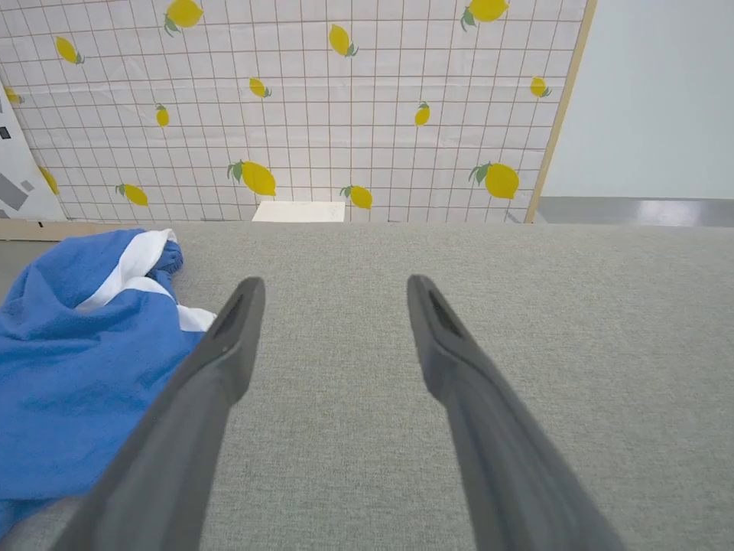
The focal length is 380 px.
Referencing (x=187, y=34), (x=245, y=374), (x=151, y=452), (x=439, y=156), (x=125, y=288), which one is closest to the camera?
(x=151, y=452)

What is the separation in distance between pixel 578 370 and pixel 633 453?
2.19 inches

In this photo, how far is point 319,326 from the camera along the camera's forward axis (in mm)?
285

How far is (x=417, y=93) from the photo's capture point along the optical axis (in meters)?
0.79

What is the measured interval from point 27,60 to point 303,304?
36.39 inches

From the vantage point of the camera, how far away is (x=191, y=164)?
857 mm

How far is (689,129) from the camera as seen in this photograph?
1.03 meters

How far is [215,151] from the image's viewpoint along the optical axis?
84.1 cm

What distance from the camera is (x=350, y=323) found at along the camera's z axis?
289mm

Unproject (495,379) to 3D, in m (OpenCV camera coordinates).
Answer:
(0.024, 0.020, 0.076)

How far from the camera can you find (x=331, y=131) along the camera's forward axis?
0.83m

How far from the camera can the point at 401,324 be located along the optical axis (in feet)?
0.95

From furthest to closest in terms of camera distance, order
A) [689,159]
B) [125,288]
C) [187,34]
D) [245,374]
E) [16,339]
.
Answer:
1. [689,159]
2. [187,34]
3. [125,288]
4. [16,339]
5. [245,374]

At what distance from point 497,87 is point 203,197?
0.72 meters

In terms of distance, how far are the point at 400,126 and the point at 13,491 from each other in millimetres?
835

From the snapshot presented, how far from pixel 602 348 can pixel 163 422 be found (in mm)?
295

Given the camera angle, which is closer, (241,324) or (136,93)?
(241,324)

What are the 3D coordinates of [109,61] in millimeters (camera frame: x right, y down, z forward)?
(-545, -457, 706)

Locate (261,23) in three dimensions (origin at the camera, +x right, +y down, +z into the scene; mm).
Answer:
(-207, -496, 690)

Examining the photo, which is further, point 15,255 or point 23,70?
point 15,255

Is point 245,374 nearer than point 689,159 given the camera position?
Yes

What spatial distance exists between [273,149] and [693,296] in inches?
30.38

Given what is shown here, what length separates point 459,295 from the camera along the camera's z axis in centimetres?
32.0
